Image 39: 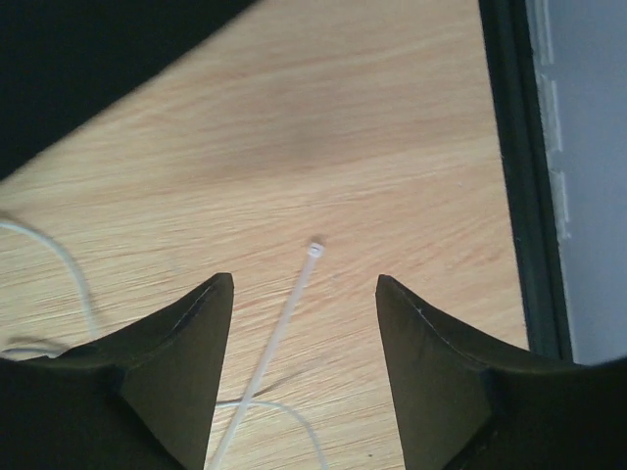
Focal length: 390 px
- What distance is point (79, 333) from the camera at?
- Somewhere near 20.3 cm.
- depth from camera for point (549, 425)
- 4.6 cm, roughly.
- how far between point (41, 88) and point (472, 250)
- Looks like 24.3 cm.
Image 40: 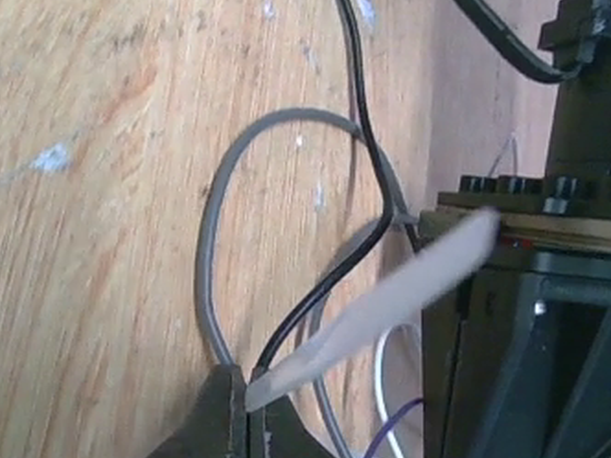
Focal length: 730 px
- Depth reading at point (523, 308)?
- 15.8 cm, roughly.
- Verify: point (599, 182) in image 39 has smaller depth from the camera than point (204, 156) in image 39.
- no
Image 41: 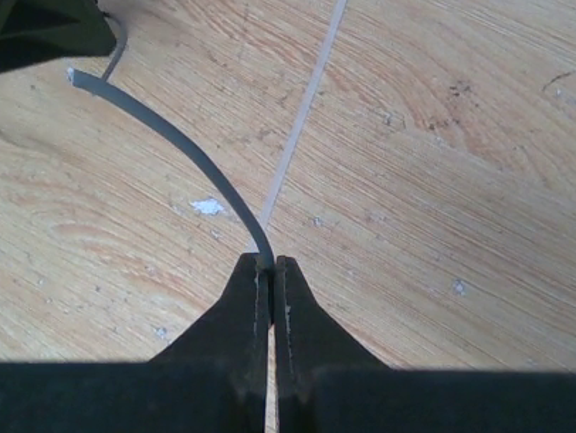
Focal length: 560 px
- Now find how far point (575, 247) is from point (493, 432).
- Somewhere around 23.1 cm.
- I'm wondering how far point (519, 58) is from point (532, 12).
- It's about 2.5 cm.
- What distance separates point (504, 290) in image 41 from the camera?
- 23.7 cm from the camera.
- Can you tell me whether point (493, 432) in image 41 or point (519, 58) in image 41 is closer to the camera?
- Point (493, 432) in image 41 is closer.
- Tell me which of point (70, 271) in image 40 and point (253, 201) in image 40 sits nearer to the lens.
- The nearer one is point (70, 271) in image 40.
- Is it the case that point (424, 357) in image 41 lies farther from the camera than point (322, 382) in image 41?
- yes
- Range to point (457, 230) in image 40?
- It's about 18.1 cm away.
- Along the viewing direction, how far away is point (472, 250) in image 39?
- Looks like 23.7 cm.
